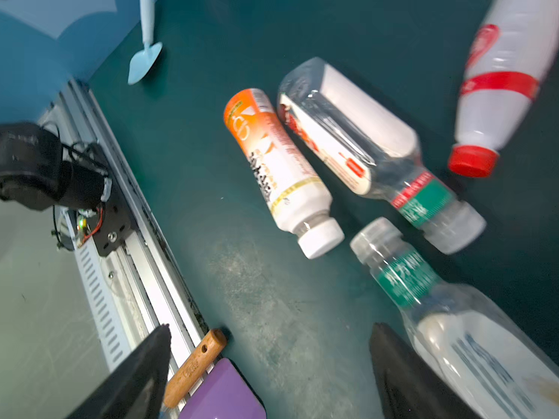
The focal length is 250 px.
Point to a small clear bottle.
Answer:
(488, 356)

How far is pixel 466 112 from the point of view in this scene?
0.22 meters

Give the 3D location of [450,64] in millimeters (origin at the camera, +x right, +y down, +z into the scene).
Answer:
(179, -143, 267)

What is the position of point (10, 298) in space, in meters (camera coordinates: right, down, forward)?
(-0.467, 0.145, 0.416)

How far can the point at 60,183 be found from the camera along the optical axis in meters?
0.29

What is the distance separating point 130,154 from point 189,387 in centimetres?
33.3

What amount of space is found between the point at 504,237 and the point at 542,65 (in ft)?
0.43

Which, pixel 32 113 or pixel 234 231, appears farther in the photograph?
pixel 32 113

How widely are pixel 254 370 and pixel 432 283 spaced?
0.19 metres

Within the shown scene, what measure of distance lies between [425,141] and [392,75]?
8.4 centimetres

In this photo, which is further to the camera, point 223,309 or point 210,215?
point 210,215

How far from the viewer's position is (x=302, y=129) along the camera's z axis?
25.2 cm

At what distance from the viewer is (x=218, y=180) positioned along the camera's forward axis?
0.33 m

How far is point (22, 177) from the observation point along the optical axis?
25.3 centimetres

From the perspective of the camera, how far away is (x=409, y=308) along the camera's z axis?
194 mm

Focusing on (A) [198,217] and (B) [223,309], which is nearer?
(B) [223,309]

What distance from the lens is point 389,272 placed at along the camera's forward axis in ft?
0.67

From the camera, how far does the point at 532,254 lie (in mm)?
216
